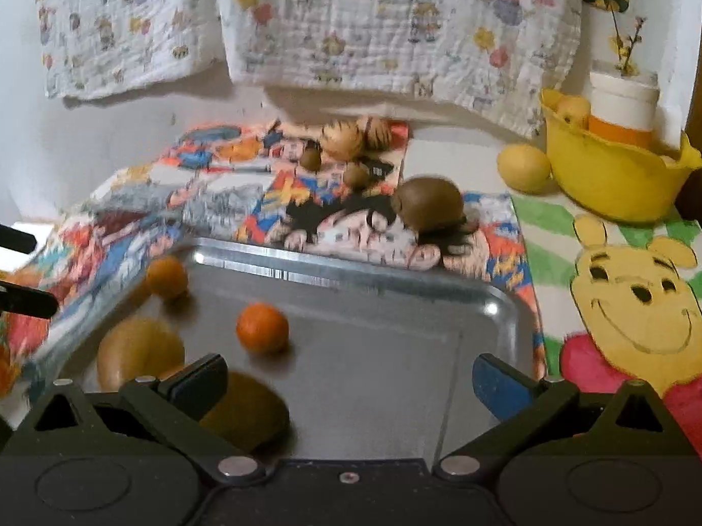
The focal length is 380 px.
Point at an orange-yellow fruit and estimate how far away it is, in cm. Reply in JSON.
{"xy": [262, 327], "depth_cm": 22.4}
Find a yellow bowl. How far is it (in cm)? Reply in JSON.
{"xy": [623, 182], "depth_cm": 29.4}
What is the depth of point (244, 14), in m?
0.39
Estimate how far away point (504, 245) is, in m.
0.31
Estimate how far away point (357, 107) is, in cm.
49.6
